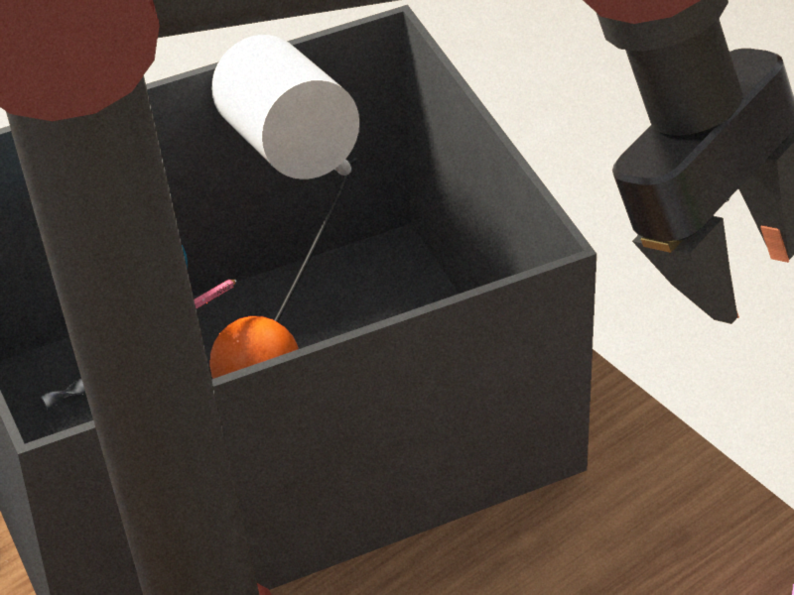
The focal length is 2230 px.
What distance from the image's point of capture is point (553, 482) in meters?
1.619

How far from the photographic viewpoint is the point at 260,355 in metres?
1.587

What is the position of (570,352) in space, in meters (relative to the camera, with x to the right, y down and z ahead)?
(0.119, 0.038, 1.528)

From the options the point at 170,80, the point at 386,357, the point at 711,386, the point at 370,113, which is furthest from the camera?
the point at 711,386

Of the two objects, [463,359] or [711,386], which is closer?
[463,359]

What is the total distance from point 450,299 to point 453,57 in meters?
1.567

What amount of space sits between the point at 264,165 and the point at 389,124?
0.105m

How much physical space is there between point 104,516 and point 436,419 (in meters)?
0.236

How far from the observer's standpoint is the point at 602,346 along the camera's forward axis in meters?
2.592

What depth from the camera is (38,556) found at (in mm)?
1454

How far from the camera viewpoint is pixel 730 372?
255.7 centimetres

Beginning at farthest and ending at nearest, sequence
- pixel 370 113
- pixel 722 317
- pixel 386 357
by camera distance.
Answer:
pixel 370 113 → pixel 386 357 → pixel 722 317

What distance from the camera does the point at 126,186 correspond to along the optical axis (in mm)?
1045

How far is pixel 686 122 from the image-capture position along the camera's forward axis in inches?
45.39

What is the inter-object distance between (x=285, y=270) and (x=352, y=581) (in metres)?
0.317

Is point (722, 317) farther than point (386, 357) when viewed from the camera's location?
No

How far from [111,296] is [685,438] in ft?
2.191

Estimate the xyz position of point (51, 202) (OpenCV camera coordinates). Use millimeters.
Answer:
(-163, -45, 1050)

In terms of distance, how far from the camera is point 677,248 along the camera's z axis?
1171mm

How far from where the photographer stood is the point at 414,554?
157.7 centimetres

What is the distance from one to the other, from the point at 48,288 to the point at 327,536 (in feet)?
1.025

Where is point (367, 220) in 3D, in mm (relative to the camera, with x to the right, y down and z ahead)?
(-24, -62, 1791)
